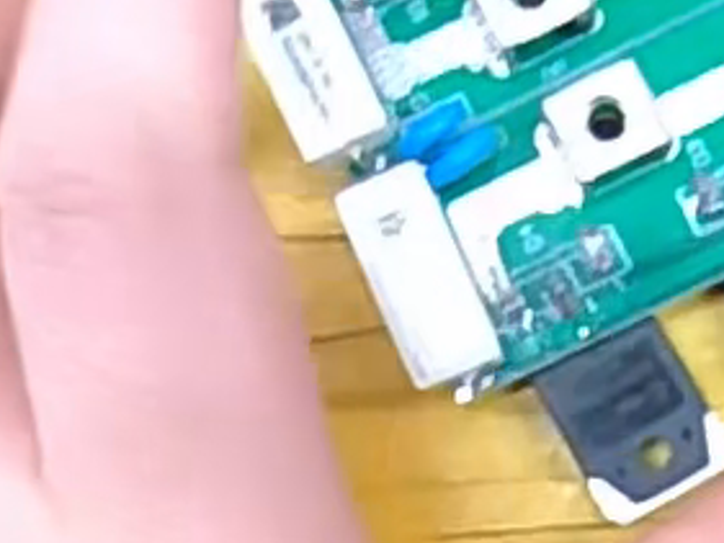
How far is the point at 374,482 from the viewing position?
17.7cm

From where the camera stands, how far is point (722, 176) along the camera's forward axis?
0.167 m

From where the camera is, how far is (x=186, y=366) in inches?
4.62

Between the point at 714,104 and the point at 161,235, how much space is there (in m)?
0.074

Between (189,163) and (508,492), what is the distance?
7.4 cm

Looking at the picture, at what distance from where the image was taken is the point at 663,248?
0.550 feet

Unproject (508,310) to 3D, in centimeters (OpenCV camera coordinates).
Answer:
(1.6, 0.4, 16.8)

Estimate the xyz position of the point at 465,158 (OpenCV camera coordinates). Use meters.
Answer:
(0.011, -0.012, 0.170)

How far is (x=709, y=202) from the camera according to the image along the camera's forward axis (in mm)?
167

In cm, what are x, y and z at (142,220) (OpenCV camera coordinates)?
(-1.6, -0.4, 11.7)

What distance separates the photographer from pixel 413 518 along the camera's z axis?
0.175 m

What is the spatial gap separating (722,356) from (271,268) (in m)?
0.069

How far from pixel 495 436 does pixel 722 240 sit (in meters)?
0.035

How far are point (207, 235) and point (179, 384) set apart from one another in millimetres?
11

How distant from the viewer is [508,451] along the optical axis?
0.181 m

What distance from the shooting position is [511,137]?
0.561ft

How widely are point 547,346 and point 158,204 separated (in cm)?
6.2

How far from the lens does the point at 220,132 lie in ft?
0.404
